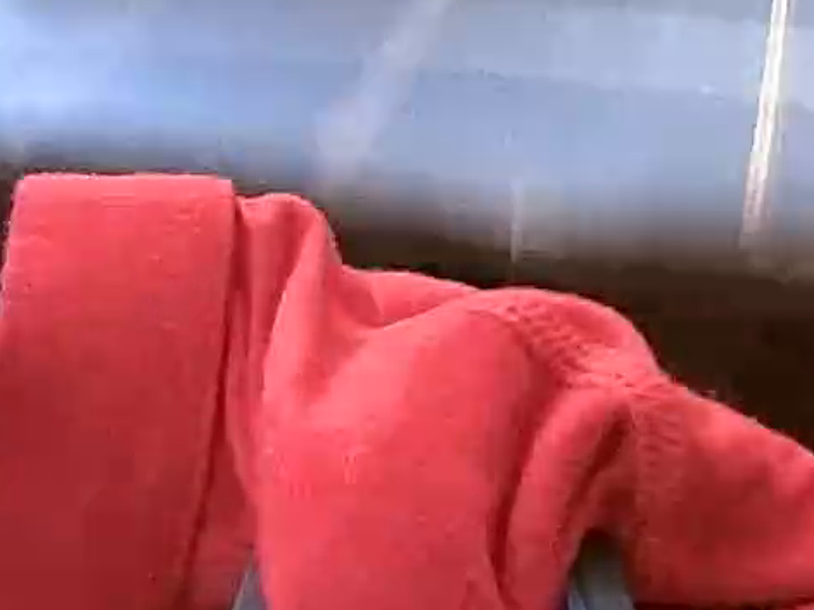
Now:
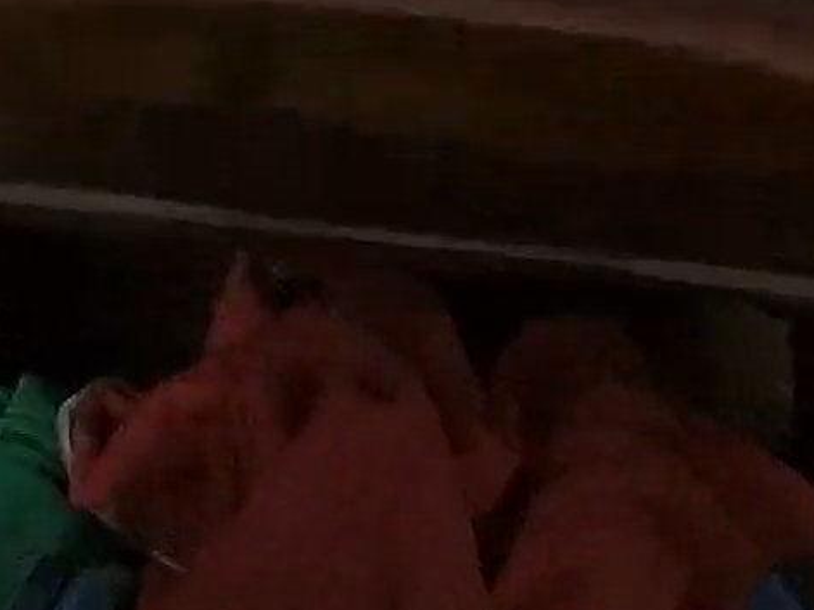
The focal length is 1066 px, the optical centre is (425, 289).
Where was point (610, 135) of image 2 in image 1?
out of view
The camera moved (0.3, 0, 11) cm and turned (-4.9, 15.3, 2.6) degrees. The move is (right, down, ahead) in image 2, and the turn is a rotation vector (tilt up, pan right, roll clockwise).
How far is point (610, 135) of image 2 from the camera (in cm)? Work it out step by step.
In image 1: out of view, so can't triangulate
Depth by eye: about 10.1 cm
